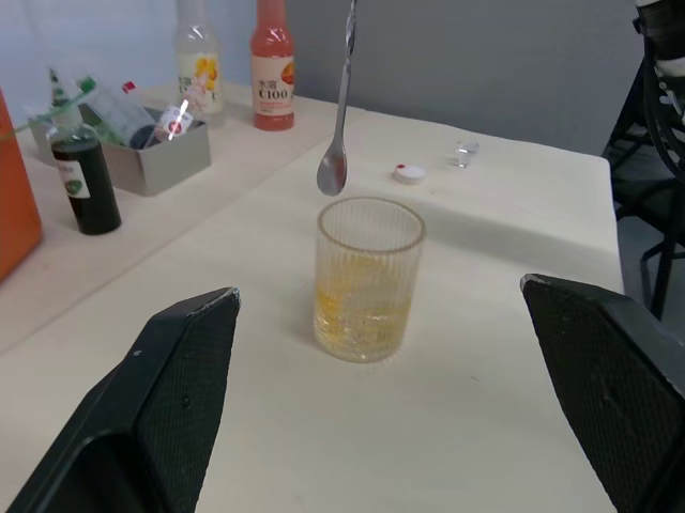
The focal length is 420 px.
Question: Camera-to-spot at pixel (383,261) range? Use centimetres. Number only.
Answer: 24.6

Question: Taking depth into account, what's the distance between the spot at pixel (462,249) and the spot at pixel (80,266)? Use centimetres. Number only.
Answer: 34.7

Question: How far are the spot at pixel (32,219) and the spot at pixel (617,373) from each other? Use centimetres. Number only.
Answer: 43.3

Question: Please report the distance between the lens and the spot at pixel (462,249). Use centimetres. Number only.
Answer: 41.4

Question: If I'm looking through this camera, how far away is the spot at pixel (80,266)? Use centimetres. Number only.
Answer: 36.3

